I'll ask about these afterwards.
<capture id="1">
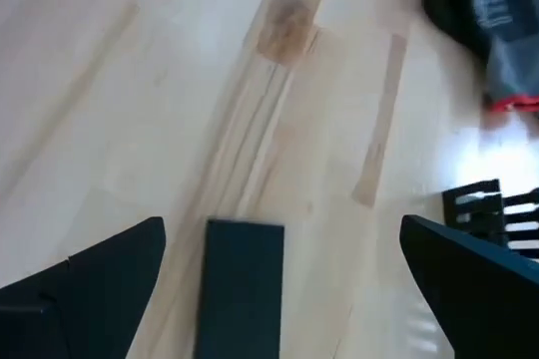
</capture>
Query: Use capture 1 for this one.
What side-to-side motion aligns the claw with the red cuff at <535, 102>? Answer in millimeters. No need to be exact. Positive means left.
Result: -243
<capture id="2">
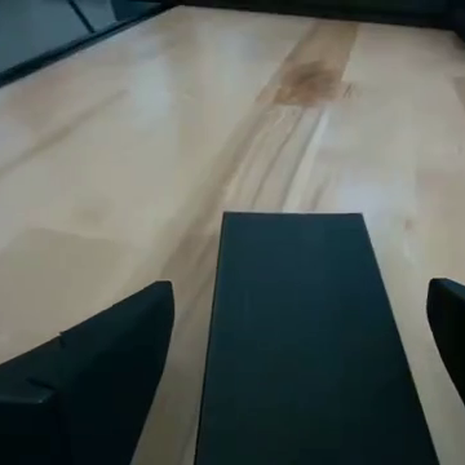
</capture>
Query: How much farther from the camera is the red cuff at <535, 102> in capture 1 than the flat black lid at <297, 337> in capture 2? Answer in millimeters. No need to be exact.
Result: 202
